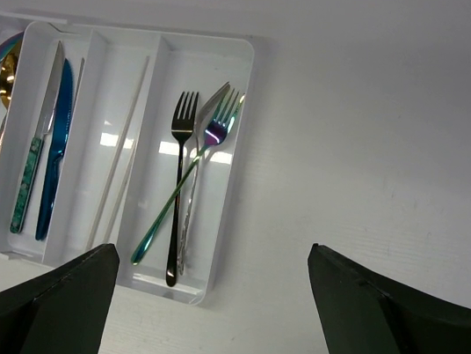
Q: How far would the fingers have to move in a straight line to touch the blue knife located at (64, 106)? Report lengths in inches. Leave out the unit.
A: 13.3
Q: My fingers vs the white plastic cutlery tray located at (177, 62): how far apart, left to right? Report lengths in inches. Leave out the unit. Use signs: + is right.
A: -1.5
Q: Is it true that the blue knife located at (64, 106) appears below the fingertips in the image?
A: no
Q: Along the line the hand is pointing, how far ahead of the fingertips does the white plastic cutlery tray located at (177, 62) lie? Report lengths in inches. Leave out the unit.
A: 11.3
